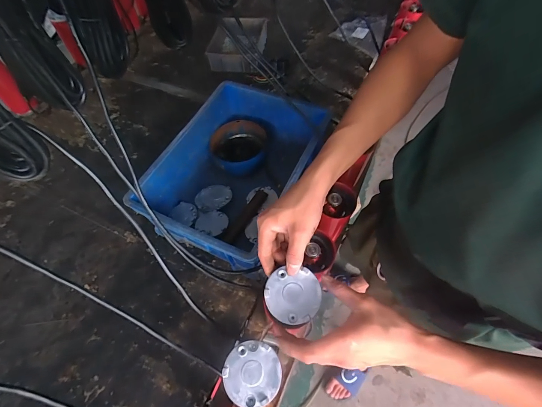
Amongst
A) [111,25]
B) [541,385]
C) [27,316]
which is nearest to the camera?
[541,385]

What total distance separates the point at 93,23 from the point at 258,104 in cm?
40.6

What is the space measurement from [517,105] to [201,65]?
1019mm

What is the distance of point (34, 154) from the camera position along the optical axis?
32.6 cm

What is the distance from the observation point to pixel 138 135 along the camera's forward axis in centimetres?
84.7

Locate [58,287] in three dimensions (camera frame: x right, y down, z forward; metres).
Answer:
(-0.462, 0.182, 0.606)

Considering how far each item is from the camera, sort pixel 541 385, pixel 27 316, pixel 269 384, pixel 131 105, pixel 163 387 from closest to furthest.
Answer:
pixel 541 385 < pixel 269 384 < pixel 163 387 < pixel 27 316 < pixel 131 105

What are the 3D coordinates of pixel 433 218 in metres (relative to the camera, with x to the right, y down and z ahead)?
(0.199, 0.018, 0.342)

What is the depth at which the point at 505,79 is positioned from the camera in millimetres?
243

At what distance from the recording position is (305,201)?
0.35 m

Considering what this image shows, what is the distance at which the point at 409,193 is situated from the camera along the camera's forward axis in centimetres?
41.0

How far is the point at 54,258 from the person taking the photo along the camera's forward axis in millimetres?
631

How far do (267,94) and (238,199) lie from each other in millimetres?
267

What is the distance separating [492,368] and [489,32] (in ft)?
1.08

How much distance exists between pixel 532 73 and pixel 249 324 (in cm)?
53.7

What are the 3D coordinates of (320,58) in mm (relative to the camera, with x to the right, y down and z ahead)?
(182, -531, 1023)

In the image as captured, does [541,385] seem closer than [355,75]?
Yes

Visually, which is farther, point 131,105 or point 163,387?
point 131,105

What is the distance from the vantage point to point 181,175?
67.4cm

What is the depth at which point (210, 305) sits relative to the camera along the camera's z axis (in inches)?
22.65

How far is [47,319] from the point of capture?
576 millimetres

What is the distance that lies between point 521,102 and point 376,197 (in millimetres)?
394

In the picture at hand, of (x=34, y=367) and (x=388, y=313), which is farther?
(x=34, y=367)
